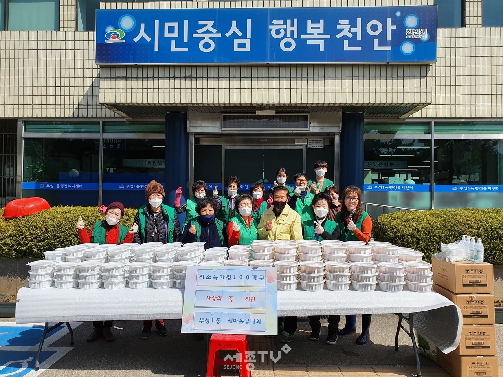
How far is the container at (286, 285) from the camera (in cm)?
325.2
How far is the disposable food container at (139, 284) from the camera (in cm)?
318.9
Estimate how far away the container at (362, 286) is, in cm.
324.1
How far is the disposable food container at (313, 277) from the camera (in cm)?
323.9
